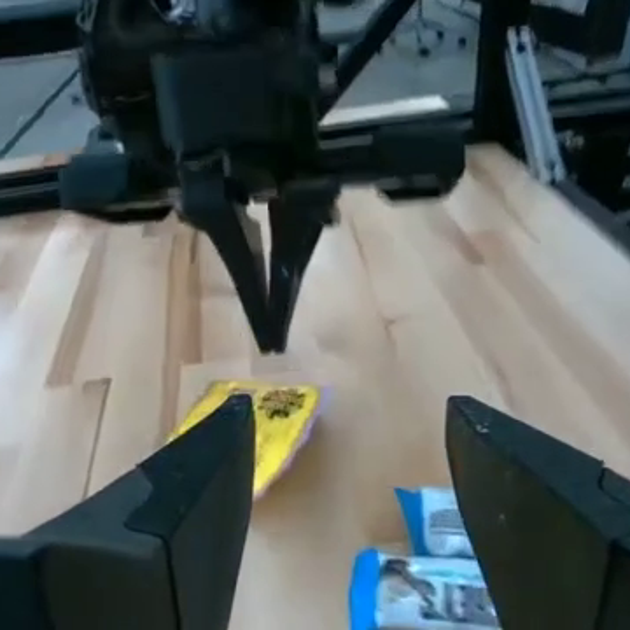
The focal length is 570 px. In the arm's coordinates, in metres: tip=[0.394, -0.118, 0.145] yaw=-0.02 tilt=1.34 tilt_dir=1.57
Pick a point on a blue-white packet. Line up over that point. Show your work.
Blue-white packet: at (429, 508)
Spot straight below the gripper: below the image
Error right in the image ≈ 0.036 m
Error up in the image ≈ 0.078 m
Image right, in the arm's axes = (cos(yaw), sin(yaw)) = (cos(-0.02), sin(-0.02)) = (1.000, -0.020)
Image up, in the arm's axes = (-sin(yaw), cos(yaw)) = (0.020, 1.000)
Move = error right · image right + error up · image up = 0.036 · (1.000, -0.020) + 0.078 · (0.020, 1.000) = (0.038, 0.077) m
Target = tip + move = (0.394, -0.118) + (0.038, 0.077) = (0.432, -0.041) m
Distance to move = √(0.038² + 0.077²) = 0.086 m
Lined up to begin with (within 0.02 m)? 0.086 ≥ 0.02, so no
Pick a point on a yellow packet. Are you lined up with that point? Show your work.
Yellow packet: at (286, 403)
Spot straight below the gripper: below the image
Error right in the image ≈ -0.026 m
Error up in the image ≈ 0.138 m
Image right, in the arm's axes = (cos(yaw), sin(yaw)) = (cos(-0.02), sin(-0.02)) = (1.000, -0.020)
Image up, in the arm's axes = (-sin(yaw), cos(yaw)) = (0.020, 1.000)
Move = error right · image right + error up · image up = -0.026 · (1.000, -0.020) + 0.138 · (0.020, 1.000) = (-0.023, 0.139) m
Target = tip + move = (0.394, -0.118) + (-0.023, 0.139) = (0.371, 0.021) m
Distance to move = √((-0.023)² + 0.139²) = 0.141 m
Lined up (within 0.02 m)? 0.141 ≥ 0.02, so no
